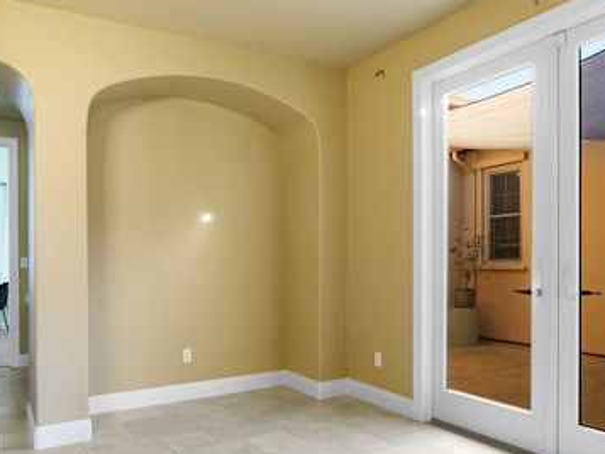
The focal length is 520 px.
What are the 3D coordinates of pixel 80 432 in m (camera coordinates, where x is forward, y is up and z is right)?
(3.30, -1.38, -1.49)

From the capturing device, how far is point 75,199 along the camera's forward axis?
136 inches

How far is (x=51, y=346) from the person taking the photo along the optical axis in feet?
10.8

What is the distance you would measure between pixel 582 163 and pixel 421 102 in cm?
128

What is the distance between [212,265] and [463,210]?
2144mm

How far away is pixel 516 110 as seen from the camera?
11.2ft

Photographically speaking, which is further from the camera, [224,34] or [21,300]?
[21,300]

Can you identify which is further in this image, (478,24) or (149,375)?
(149,375)

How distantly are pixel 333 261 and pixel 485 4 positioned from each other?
7.25ft

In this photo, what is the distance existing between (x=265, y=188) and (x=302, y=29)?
1.51 meters

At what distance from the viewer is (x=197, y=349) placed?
4.43 meters

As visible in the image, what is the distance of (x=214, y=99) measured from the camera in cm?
451

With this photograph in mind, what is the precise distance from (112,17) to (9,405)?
10.3 feet

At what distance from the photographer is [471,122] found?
12.3 ft

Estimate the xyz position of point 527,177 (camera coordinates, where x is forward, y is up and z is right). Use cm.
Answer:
(332, 30, 139)

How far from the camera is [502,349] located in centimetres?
366

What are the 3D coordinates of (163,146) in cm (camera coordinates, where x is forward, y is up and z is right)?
(439, 67, -118)

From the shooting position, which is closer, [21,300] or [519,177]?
[519,177]

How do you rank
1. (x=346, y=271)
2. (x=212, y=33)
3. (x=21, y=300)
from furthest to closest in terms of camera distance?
(x=21, y=300), (x=346, y=271), (x=212, y=33)

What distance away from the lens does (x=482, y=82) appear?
357cm

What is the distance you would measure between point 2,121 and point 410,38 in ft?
14.5

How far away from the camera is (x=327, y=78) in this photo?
463 centimetres

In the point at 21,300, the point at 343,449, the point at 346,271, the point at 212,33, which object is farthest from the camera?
the point at 21,300
